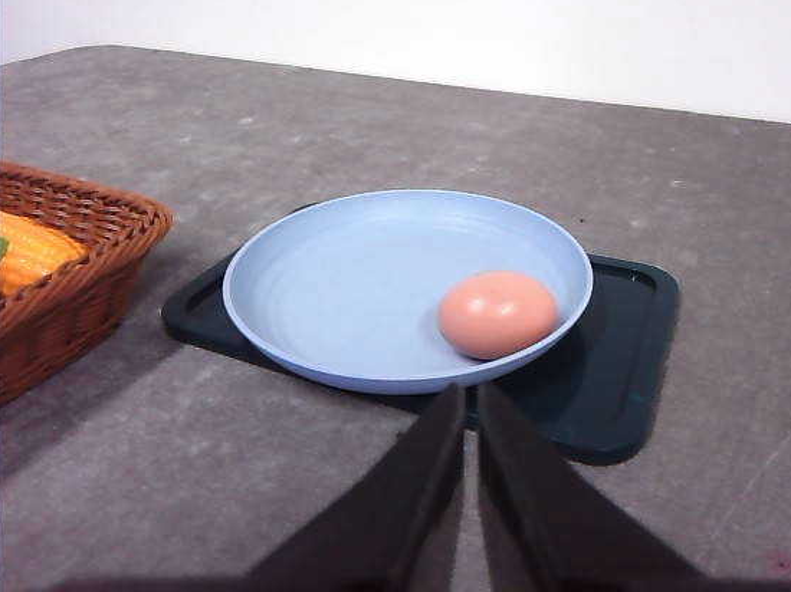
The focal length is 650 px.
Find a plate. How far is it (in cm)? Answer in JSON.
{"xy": [335, 289], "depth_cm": 37.7}
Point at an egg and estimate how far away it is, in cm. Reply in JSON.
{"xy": [495, 312], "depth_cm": 30.8}
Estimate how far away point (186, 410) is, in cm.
30.4
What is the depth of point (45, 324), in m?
0.30
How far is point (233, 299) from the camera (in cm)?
32.8
